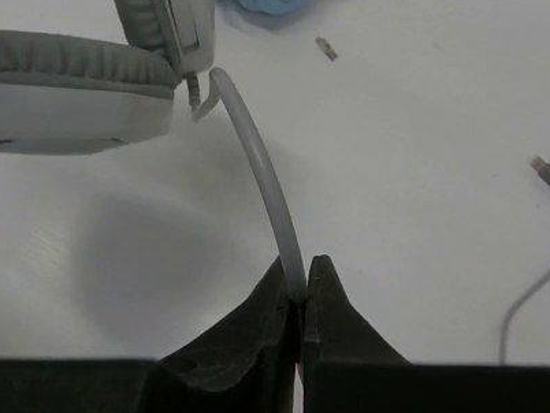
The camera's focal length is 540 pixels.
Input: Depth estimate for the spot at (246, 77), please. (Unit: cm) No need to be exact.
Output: Close to 51 cm.
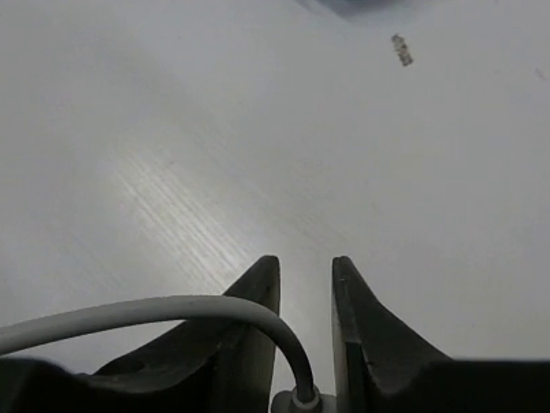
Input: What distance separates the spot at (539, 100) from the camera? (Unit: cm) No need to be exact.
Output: 41 cm.
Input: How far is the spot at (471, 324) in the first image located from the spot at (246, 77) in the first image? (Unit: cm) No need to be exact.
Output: ~30 cm
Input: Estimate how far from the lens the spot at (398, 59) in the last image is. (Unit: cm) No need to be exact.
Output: About 43 cm.
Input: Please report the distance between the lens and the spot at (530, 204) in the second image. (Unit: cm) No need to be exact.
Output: Around 38 cm.
